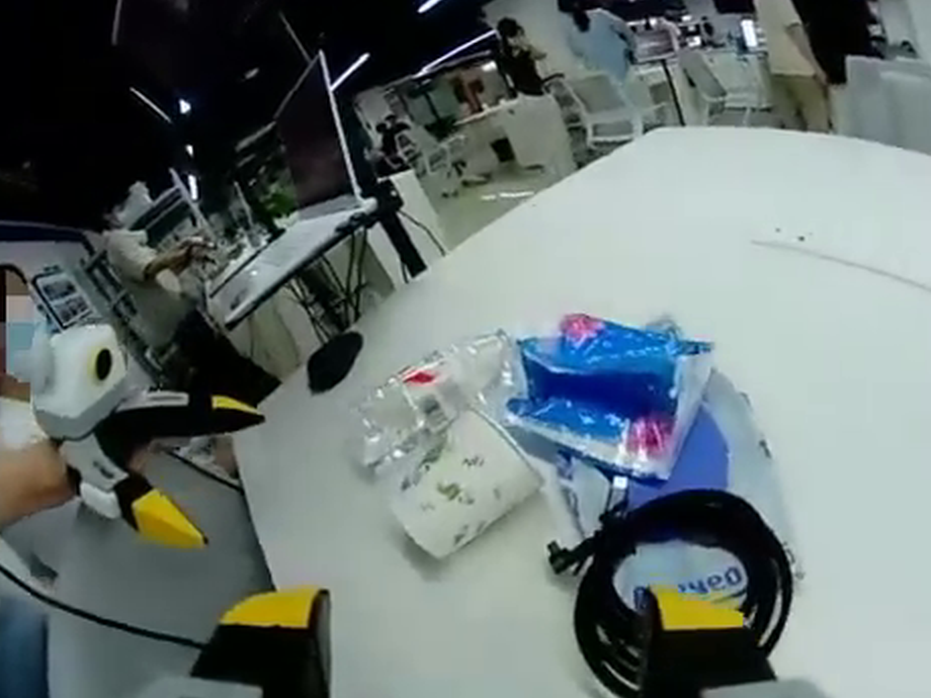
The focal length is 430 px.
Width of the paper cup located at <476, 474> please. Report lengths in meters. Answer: 0.057 m
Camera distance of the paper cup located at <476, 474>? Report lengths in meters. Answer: 0.239 m
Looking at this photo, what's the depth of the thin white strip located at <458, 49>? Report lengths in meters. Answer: 3.908 m
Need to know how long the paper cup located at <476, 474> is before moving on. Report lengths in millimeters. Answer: 81 mm
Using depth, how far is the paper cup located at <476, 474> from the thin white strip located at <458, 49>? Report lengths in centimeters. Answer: 574.2 cm
